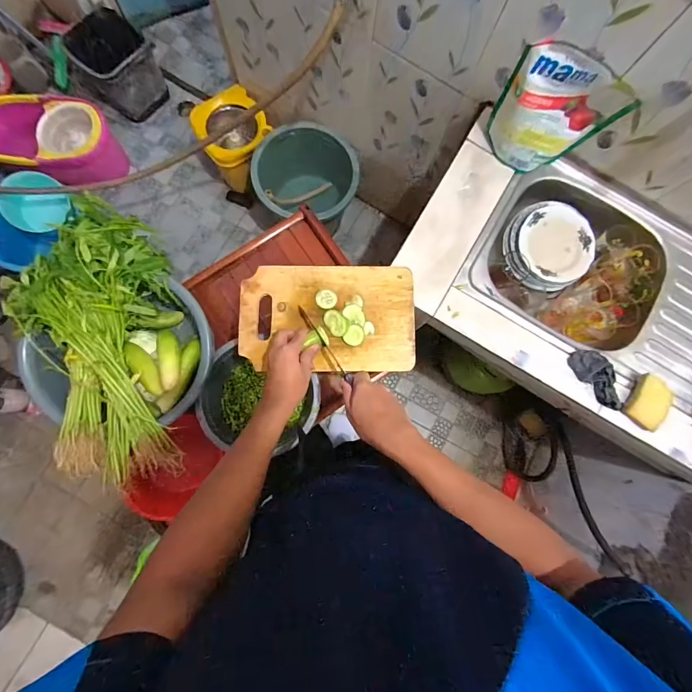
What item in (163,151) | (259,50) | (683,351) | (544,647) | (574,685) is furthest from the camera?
(163,151)

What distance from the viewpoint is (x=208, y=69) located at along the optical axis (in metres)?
1.479

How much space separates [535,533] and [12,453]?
162.0 cm

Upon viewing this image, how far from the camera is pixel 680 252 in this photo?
79.5cm

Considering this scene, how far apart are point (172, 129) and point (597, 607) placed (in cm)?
195.0

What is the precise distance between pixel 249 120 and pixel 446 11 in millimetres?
773

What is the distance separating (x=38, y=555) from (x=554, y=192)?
1893mm

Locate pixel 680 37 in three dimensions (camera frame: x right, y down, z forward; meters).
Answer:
(0.516, -0.476, 0.559)

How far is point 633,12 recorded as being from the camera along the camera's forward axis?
0.562 m

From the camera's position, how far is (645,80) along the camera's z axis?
0.632 metres

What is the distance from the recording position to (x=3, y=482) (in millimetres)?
1256

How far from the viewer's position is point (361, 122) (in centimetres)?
109.4

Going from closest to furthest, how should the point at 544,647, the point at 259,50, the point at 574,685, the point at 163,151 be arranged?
1. the point at 574,685
2. the point at 544,647
3. the point at 259,50
4. the point at 163,151

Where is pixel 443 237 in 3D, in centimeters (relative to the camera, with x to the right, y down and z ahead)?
(20.7, -23.1, 77.0)

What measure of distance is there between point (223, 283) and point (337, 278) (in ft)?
1.094

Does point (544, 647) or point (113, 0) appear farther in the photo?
point (113, 0)

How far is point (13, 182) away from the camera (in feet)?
3.594

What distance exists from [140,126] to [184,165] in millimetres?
285

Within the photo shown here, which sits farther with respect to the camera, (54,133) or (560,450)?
(54,133)

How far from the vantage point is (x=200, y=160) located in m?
1.432

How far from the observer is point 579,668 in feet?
0.654

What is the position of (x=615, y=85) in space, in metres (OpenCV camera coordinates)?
(0.439, -0.424, 0.590)

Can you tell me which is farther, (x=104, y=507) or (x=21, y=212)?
(x=104, y=507)
